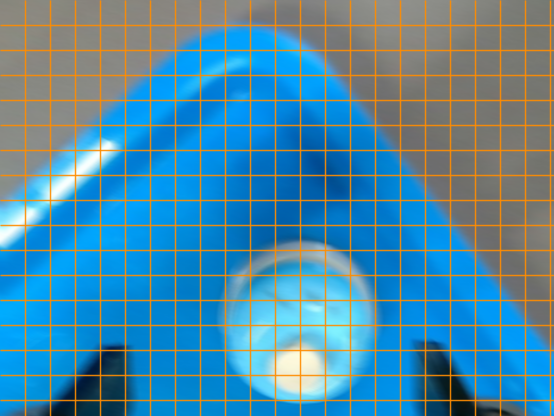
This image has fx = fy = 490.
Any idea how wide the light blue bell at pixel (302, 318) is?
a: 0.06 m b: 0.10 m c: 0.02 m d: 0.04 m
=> a
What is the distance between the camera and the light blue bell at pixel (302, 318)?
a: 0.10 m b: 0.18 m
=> b
